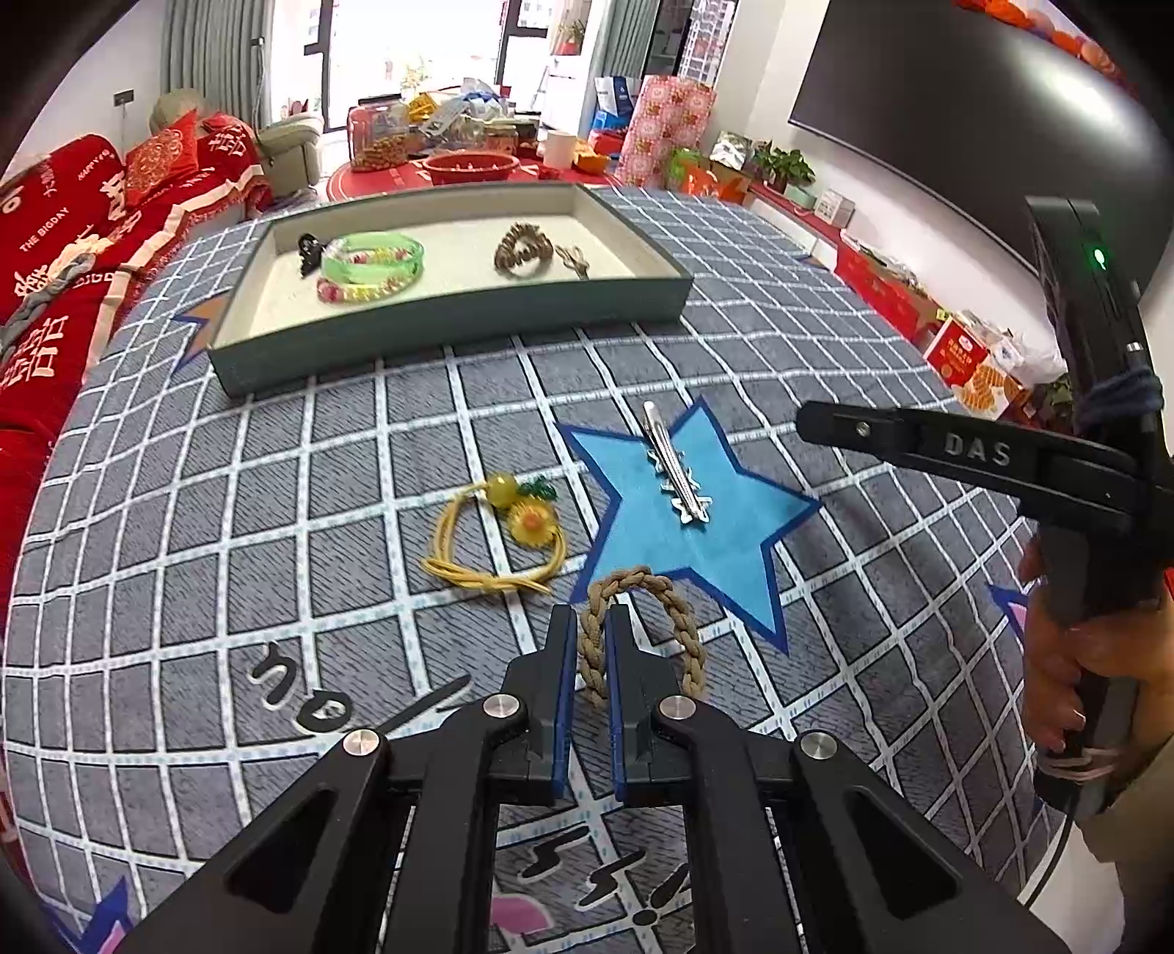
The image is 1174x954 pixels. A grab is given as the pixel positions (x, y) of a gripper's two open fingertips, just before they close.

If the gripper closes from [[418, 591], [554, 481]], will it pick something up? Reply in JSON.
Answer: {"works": true}

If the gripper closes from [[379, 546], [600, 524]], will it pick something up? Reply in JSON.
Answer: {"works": false, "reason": "slips"}

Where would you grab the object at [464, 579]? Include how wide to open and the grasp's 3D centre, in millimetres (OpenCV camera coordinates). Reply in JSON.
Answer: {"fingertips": [[481, 459], [532, 641]], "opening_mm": 80, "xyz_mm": [-34, 14, 167]}

